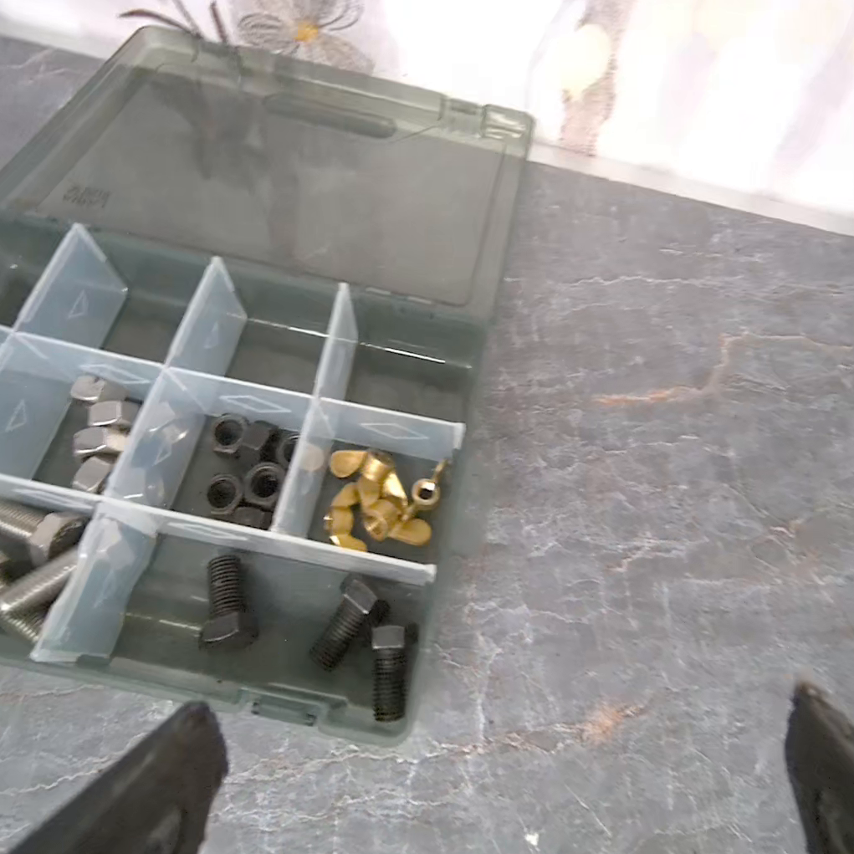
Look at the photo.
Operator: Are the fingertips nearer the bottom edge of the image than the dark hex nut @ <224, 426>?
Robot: yes
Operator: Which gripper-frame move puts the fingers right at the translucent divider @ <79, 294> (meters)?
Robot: left 0.231 meters, up 0.007 meters, forward 0.241 meters
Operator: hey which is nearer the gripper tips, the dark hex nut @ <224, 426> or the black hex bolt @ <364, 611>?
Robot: the black hex bolt
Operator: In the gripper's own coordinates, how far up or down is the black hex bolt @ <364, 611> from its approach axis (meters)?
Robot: down 0.109 meters
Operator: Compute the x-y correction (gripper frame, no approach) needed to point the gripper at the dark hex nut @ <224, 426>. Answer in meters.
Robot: left 0.152 meters, down 0.055 meters
